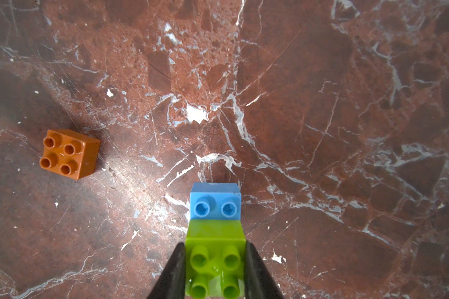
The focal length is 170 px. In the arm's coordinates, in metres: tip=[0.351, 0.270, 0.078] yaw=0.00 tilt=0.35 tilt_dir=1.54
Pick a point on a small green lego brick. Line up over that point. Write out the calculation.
Small green lego brick: pixel (215, 239)
Going straight down, the gripper lands at: (214, 250)
Error right in the picture ≈ 0.000 m
Error up in the picture ≈ 0.009 m
Picture right, in the arm's axes = (cos(yaw), sin(yaw)) = (cos(0.00), sin(0.00)) = (1.000, 0.000)
Picture up, in the arm's axes = (-sin(yaw), cos(yaw)) = (0.000, 1.000)
Move = error right * picture right + error up * picture up = 0.000 * (1.000, 0.000) + 0.009 * (0.000, 1.000) = (0.000, 0.009) m
New position = tip + move = (0.351, 0.270) + (0.000, 0.009) = (0.351, 0.279) m
Distance to move = sqrt(0.000^2 + 0.009^2) = 0.009 m
Lined up before the move (within 0.02 m)? 0.009 < 0.02, so yes
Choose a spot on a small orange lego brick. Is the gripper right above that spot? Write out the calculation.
Small orange lego brick: pixel (70, 156)
Going straight down, the gripper lands at: (214, 250)
Error right in the picture ≈ -0.119 m
Error up in the picture ≈ 0.041 m
Picture right, in the arm's axes = (cos(yaw), sin(yaw)) = (cos(0.00), sin(0.00)) = (1.000, 0.000)
Picture up, in the arm's axes = (-sin(yaw), cos(yaw)) = (0.000, 1.000)
Move = error right * picture right + error up * picture up = -0.119 * (1.000, 0.000) + 0.041 * (0.000, 1.000) = (-0.119, 0.041) m
New position = tip + move = (0.351, 0.270) + (-0.119, 0.041) = (0.232, 0.311) m
Distance to move = sqrt((-0.119)^2 + 0.041^2) = 0.126 m
Lined up (within 0.02 m)? 0.126 >= 0.02, so no
